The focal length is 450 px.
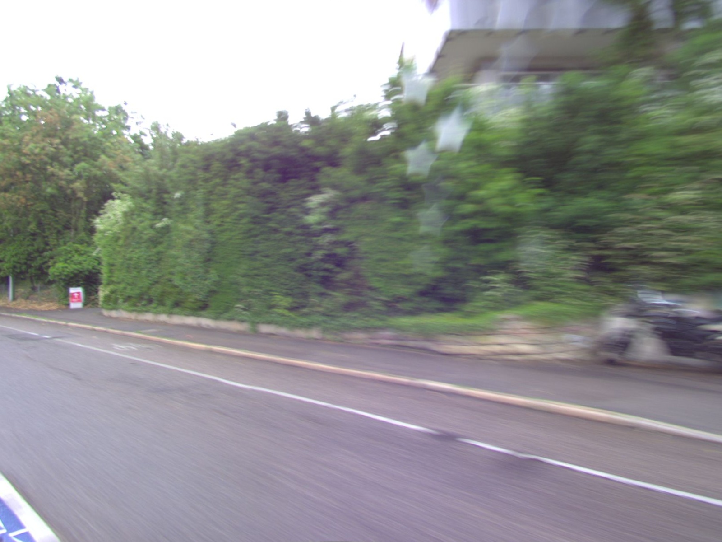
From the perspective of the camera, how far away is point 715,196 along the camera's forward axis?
26.3 feet

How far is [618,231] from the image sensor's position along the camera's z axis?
8.47 m

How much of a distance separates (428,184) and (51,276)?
89.7 feet

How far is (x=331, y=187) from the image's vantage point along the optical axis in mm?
10751

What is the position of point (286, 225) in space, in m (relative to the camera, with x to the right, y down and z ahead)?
(-1.92, -1.14, 11.54)

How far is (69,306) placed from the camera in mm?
23701

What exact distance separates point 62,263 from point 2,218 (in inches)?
353

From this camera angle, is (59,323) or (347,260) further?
(59,323)

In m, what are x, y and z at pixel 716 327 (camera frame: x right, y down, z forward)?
(5.35, 0.83, 7.06)

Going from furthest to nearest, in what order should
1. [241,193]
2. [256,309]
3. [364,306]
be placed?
[241,193] → [256,309] → [364,306]

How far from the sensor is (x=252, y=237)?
486 inches

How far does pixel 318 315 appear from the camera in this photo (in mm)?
10652

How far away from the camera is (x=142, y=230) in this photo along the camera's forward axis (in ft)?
52.6

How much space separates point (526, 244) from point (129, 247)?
15.0m

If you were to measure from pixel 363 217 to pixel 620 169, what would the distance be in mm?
4955

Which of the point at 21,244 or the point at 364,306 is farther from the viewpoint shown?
the point at 21,244

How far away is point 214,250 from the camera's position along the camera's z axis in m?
13.3

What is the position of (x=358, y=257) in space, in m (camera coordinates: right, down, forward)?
(-0.05, -0.30, 10.07)

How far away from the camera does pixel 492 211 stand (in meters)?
8.64

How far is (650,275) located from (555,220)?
1794 mm

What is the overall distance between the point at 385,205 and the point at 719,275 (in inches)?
230

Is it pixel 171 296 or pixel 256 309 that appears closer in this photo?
pixel 256 309

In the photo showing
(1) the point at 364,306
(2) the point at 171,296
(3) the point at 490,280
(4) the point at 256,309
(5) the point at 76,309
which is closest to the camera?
(3) the point at 490,280
